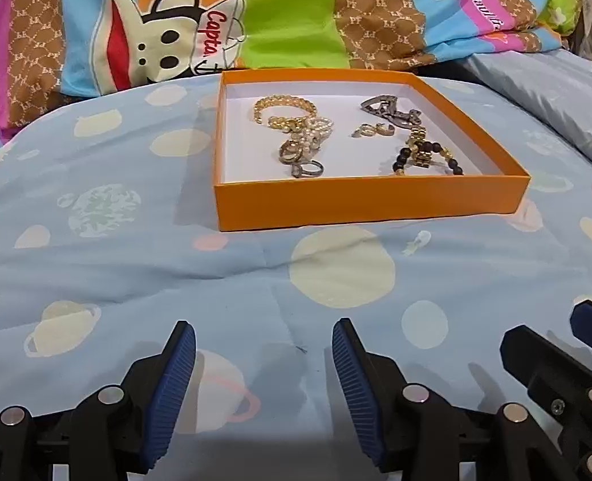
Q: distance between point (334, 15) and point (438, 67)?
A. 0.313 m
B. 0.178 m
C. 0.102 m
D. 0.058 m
B
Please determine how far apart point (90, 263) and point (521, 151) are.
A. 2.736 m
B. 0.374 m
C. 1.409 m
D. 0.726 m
B
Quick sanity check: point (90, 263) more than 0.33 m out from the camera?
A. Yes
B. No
B
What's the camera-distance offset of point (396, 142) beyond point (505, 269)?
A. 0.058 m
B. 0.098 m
B
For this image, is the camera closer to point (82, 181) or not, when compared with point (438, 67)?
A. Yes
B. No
A
